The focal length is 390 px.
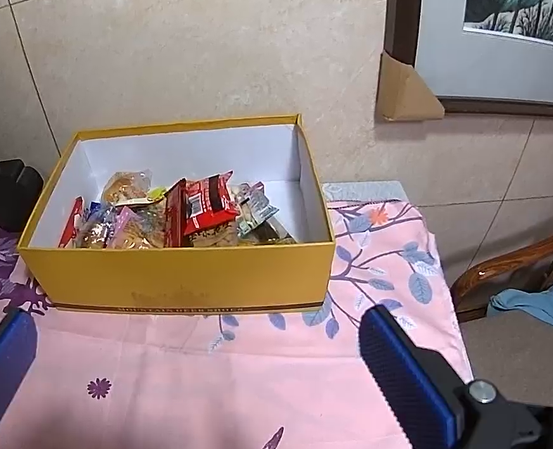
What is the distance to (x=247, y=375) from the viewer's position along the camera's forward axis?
386 millimetres

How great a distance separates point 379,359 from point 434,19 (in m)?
0.439

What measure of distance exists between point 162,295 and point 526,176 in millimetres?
696

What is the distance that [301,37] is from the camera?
443 millimetres

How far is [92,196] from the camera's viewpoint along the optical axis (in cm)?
54.2

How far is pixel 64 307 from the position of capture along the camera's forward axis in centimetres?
41.9

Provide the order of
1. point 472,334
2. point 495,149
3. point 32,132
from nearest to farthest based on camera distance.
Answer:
point 32,132 < point 495,149 < point 472,334

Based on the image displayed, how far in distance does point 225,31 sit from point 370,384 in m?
0.433

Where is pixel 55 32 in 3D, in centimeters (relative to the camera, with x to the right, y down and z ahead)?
(-26.8, -24.3, 38.7)

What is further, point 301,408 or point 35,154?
point 35,154

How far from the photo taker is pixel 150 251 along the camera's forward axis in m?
0.345

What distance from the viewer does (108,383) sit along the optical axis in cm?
36.5

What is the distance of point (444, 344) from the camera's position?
408 millimetres

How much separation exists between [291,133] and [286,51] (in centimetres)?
11.6

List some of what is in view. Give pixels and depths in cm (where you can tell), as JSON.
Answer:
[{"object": "red packet", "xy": [207, 206], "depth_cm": 41.8}, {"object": "pink patterned cloth", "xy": [204, 419], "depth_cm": 34.9}, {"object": "wooden chair", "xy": [552, 280]}]

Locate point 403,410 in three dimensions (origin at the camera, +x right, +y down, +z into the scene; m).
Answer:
(0.035, 0.047, 0.089)

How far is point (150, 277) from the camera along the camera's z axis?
0.373 metres

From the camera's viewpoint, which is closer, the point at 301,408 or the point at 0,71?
the point at 301,408
